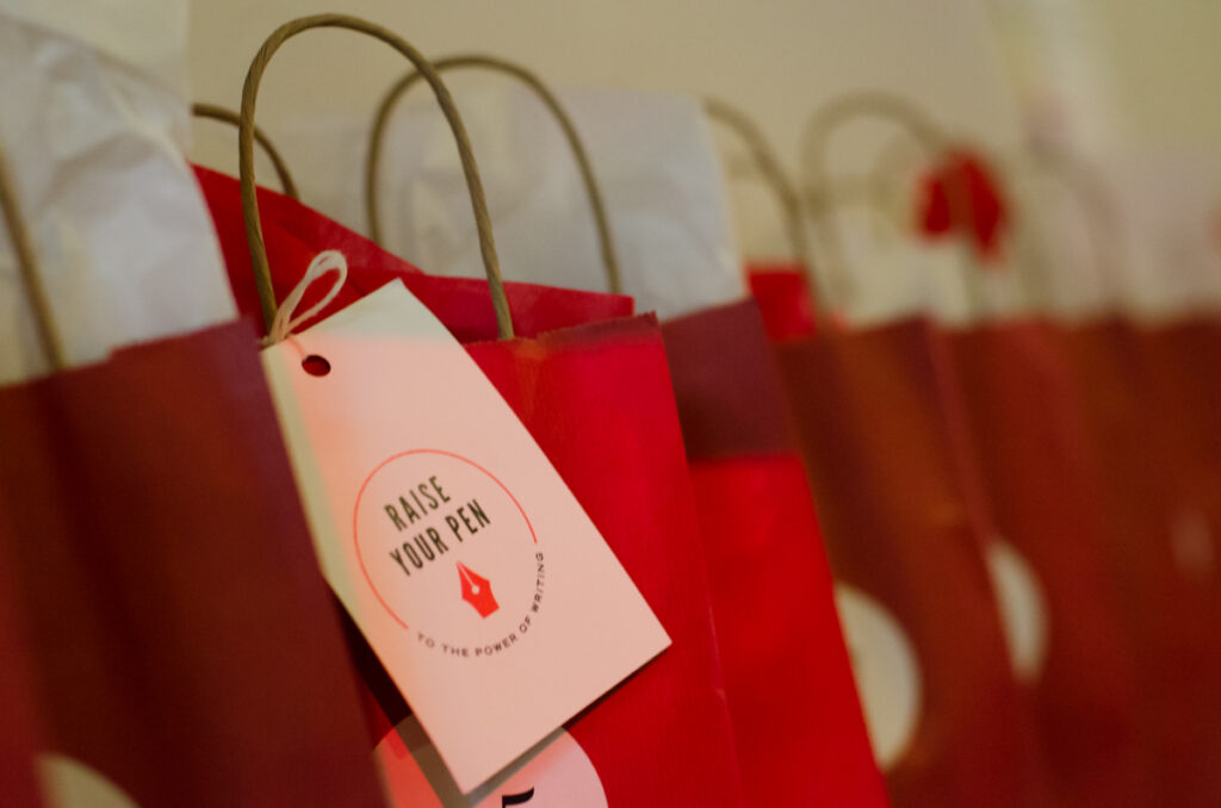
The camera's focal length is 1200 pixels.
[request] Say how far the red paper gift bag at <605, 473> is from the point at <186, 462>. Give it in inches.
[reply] 3.4 inches
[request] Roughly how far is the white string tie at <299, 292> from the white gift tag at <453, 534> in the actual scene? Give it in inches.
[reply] 2.2 inches
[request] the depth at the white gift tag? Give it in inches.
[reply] 9.4 inches
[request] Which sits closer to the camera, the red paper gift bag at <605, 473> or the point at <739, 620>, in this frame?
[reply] The red paper gift bag at <605, 473>
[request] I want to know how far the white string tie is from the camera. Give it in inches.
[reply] 9.3 inches
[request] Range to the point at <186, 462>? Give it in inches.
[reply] 8.6 inches
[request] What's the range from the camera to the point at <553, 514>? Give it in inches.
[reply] 9.7 inches
